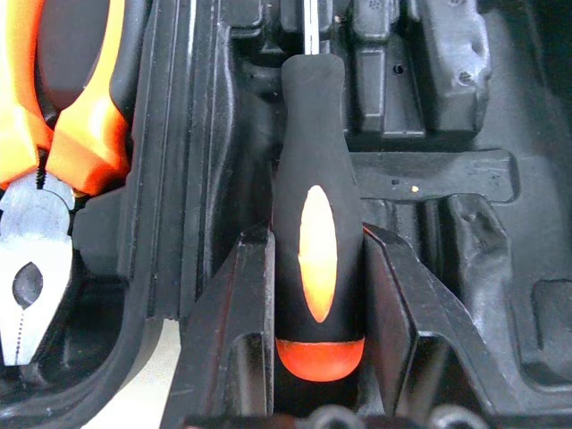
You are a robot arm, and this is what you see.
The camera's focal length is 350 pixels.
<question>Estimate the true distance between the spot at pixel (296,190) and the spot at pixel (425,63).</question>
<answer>68 mm</answer>
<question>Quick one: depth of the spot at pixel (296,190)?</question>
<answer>81 mm</answer>
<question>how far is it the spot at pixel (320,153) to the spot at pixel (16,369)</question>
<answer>96 mm</answer>
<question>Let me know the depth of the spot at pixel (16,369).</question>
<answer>91 mm</answer>
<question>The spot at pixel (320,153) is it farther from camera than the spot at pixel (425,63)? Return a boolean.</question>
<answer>False</answer>
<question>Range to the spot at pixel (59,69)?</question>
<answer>107 mm</answer>
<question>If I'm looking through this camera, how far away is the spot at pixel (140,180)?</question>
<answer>94 mm</answer>
